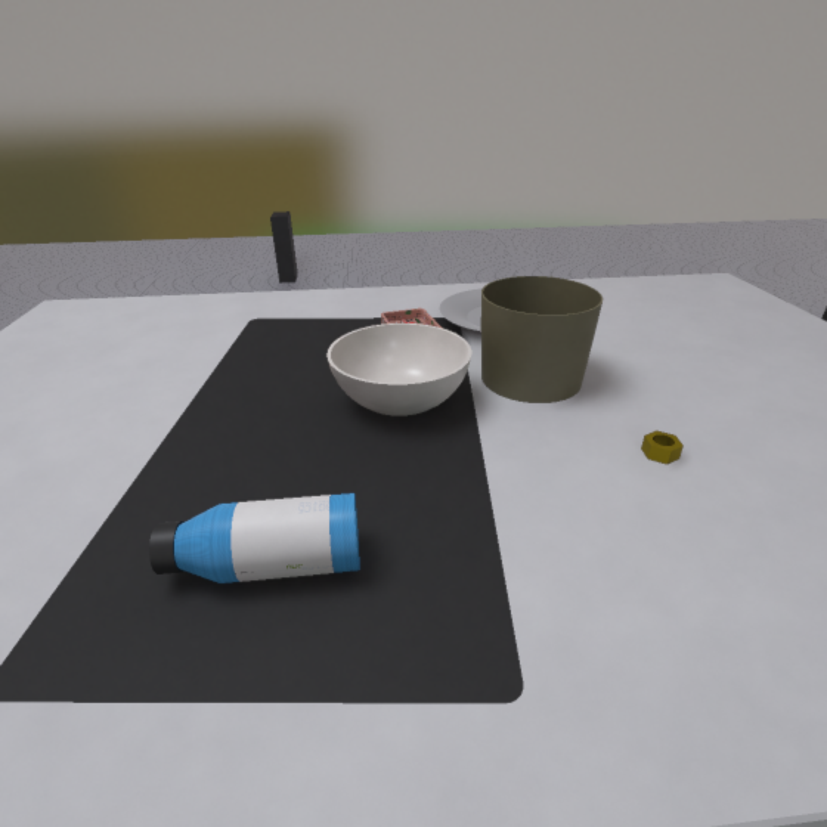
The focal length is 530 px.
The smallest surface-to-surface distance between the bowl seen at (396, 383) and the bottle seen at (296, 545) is 118 millimeters.
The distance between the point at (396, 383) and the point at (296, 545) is 172 millimeters.
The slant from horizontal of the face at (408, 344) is 66°.
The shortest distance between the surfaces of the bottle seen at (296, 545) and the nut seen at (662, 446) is 240 millimeters.
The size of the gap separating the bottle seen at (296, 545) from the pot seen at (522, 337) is 219 millimeters.
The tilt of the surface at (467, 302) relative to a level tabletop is 19°.
